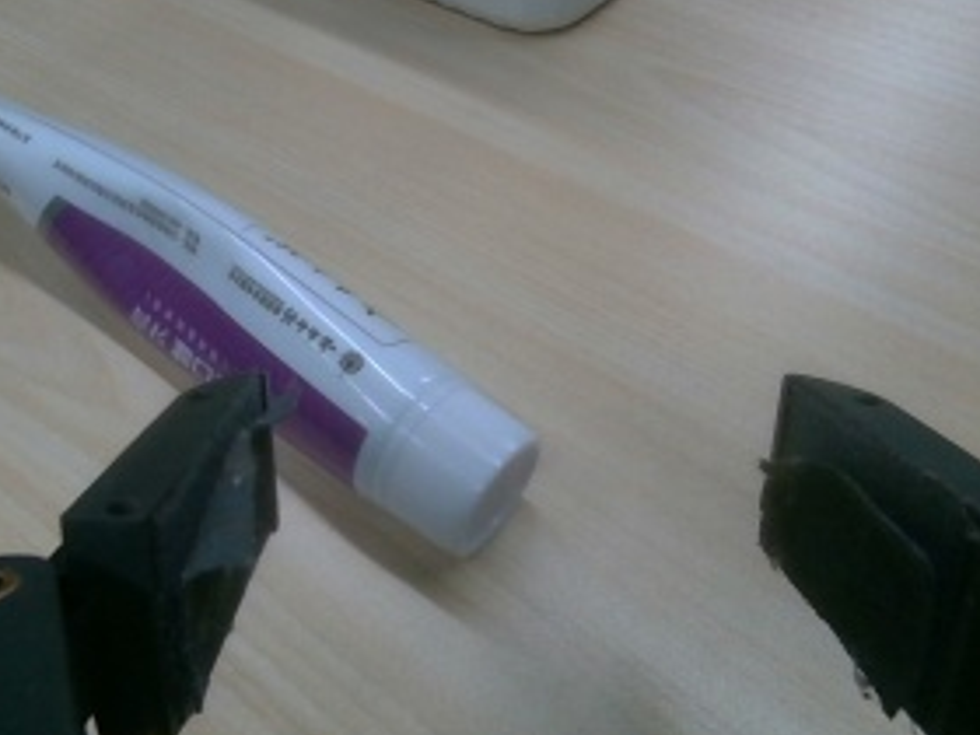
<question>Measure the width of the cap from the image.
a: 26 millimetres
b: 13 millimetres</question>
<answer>a</answer>
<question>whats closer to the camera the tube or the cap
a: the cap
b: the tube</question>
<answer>a</answer>
